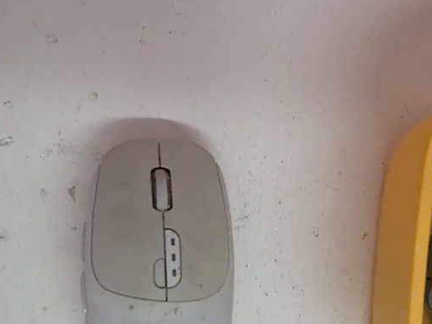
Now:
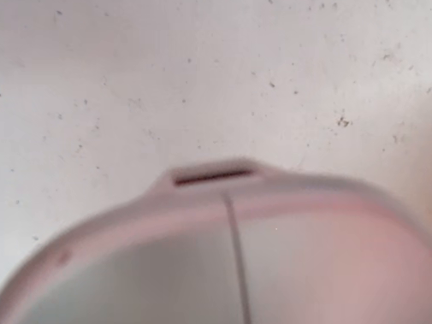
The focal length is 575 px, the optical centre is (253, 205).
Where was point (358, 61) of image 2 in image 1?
out of view
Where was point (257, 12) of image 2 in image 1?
out of view
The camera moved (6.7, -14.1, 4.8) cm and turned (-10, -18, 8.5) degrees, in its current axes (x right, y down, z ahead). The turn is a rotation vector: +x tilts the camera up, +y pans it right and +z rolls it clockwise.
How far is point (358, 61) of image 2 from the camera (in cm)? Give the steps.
Same point in image 1: out of view, so can't triangulate
Depth ≈ 18.8 cm
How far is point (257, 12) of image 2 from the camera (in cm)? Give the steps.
Same point in image 1: out of view, so can't triangulate
Depth ≈ 18.8 cm
